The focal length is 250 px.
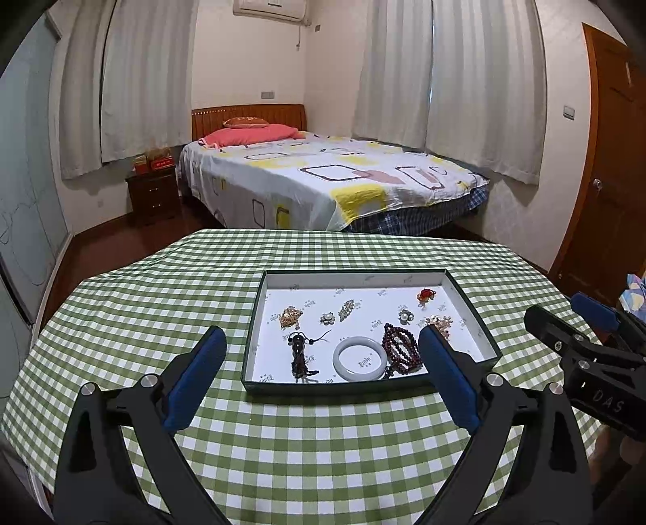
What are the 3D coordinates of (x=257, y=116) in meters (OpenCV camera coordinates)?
(-0.711, -1.565, 2.301)

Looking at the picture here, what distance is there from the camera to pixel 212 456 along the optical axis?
0.582 ft

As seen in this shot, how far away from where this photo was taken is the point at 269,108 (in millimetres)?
2347

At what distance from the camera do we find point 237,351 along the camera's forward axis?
0.303 metres

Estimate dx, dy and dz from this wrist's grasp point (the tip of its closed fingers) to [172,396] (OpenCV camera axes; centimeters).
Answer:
(-5.1, 1.2, -6.6)

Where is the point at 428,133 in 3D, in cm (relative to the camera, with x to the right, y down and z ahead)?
(82.9, -100.4, 165.5)

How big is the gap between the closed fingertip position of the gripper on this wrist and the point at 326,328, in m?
0.228

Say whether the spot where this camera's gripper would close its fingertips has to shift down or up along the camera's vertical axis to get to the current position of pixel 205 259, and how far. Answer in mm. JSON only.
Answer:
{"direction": "up", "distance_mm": 37}

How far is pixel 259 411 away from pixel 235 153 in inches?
59.51

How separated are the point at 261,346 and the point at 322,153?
120.3 centimetres

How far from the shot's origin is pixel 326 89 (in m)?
2.294

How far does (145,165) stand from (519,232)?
301.7cm

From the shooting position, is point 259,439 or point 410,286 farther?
point 410,286

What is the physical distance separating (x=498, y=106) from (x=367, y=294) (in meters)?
1.704

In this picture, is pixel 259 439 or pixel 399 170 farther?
pixel 399 170

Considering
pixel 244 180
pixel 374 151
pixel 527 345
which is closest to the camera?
pixel 527 345

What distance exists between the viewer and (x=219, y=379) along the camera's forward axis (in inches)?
10.37

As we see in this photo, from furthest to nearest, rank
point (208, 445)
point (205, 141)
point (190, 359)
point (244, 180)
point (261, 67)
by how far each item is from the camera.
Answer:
point (261, 67)
point (205, 141)
point (244, 180)
point (208, 445)
point (190, 359)

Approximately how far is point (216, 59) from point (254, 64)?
46.0cm

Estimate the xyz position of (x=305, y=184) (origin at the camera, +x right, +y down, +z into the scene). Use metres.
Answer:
(-0.053, -0.228, 0.724)

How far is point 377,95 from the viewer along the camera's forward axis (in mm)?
1813

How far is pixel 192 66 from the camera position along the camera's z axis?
1.518 meters

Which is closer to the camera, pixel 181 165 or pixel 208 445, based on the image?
pixel 208 445

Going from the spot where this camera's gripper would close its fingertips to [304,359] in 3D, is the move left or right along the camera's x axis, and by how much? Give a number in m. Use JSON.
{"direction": "left", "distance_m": 0.023}

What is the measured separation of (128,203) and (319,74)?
2.459 m

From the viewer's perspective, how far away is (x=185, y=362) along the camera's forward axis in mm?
82

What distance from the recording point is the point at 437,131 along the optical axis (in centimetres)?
157.9
